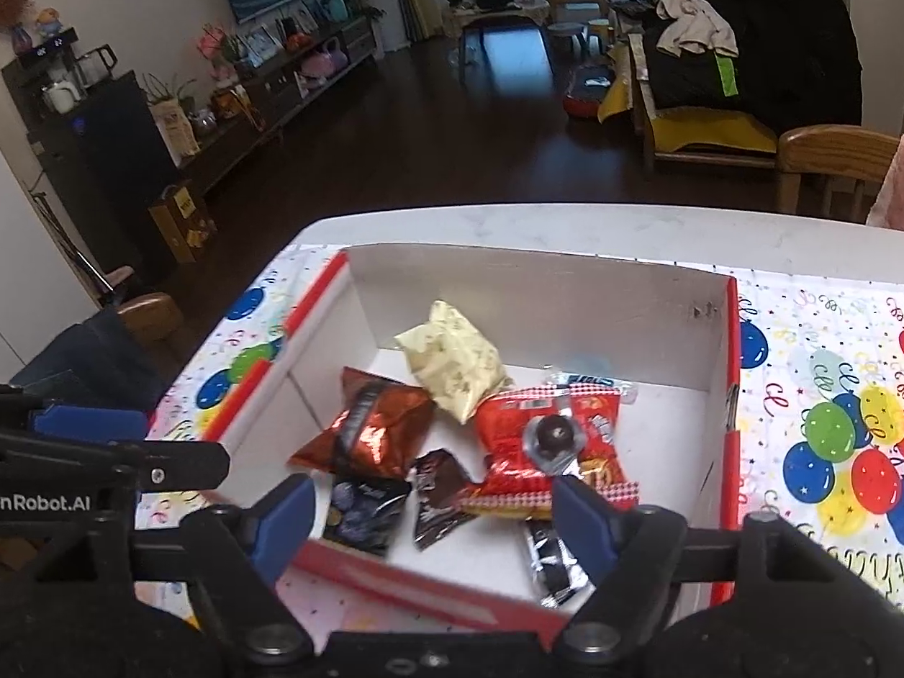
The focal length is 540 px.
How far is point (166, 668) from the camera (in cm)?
4.6
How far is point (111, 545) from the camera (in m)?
0.073
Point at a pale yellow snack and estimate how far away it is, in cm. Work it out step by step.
Pixel: (453, 360)
Edge pixels: (418, 326), (486, 397)
Size in the image = sqrt((486 - 418)^2 + (397 - 326)^2) = 98 px
Physical size ≈ 6.6 cm
Depth = focal length * physical size / size in the image = 540 * 6.6 / 98 = 36.4 cm
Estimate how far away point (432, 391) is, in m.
0.372
